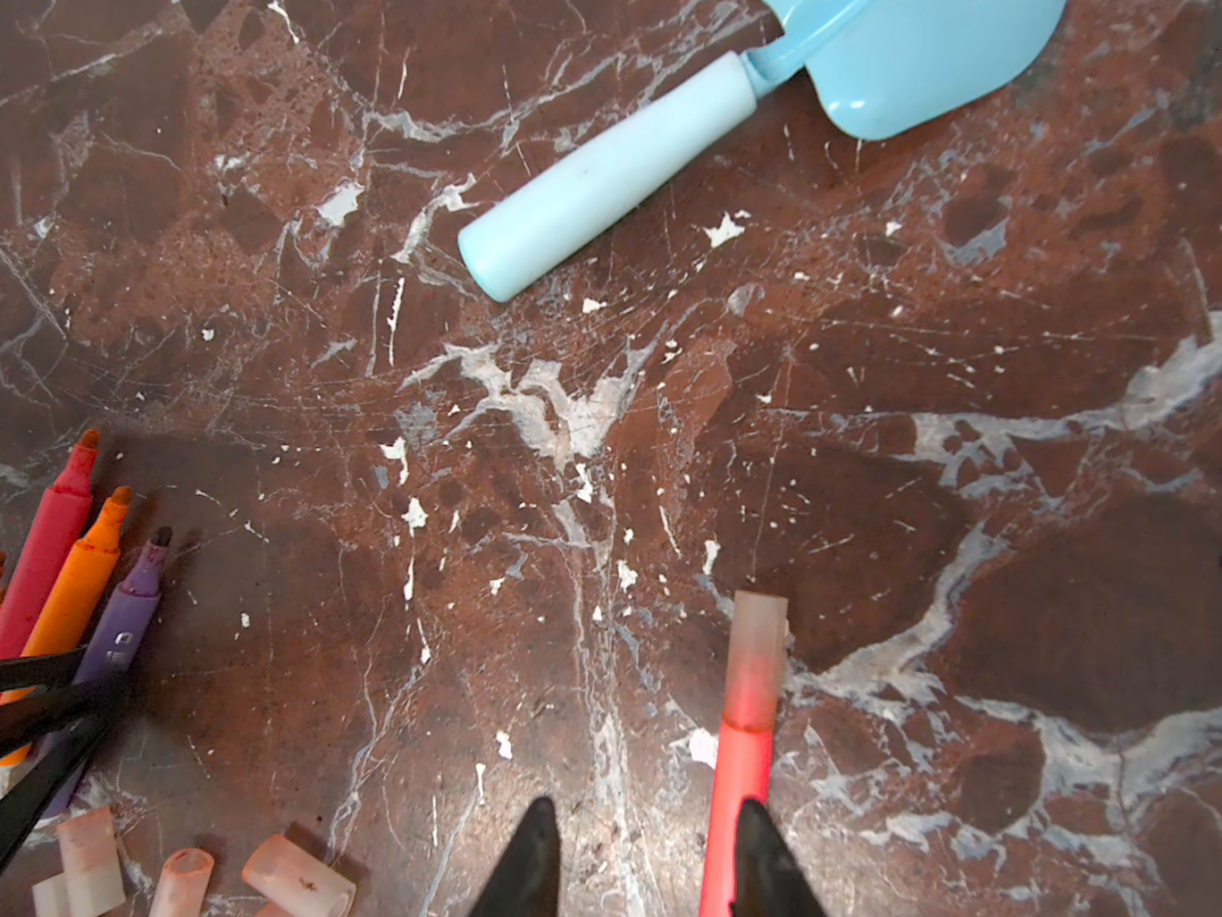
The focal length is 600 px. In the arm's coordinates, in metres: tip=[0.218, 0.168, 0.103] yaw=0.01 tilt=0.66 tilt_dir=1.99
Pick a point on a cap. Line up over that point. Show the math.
Cap: pixel (759, 646)
Going straight down, the gripper lands at: (719, 706)
Error right in the image: about 0.012 m
Error up in the image: about 0.017 m
Image right, in the arm's axes = (cos(yaw), sin(yaw)) = (cos(0.01), sin(0.01)) = (1.000, 0.010)
Image up, in the arm's axes = (-sin(yaw), cos(yaw)) = (-0.010, 1.000)
Move = error right * image right + error up * image up = 0.012 * (1.000, 0.010) + 0.017 * (-0.010, 1.000) = (0.012, 0.017) m
New position = tip + move = (0.218, 0.168) + (0.012, 0.017) = (0.230, 0.185) m
Length of the move = sqrt(0.012^2 + 0.017^2) = 0.021 m
Lined up already (within 0.02 m)? 0.021 >= 0.02, so no
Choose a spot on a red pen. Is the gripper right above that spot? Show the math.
Red pen: pixel (746, 747)
Going straight down, the gripper lands at: (719, 706)
Error right in the image: about 0.008 m
Error up in the image: about -0.009 m
Image right, in the arm's axes = (cos(yaw), sin(yaw)) = (cos(0.01), sin(0.01)) = (1.000, 0.010)
Image up, in the arm's axes = (-sin(yaw), cos(yaw)) = (-0.010, 1.000)
Move = error right * image right + error up * image up = 0.008 * (1.000, 0.010) + (-0.009) * (-0.010, 1.000) = (0.008, -0.009) m
New position = tip + move = (0.218, 0.168) + (0.008, -0.009) = (0.226, 0.159) m
Length of the move = sqrt(0.008^2 + (-0.009)^2) = 0.012 m
Lined up (within 0.02 m)? 0.012 < 0.02, so yes
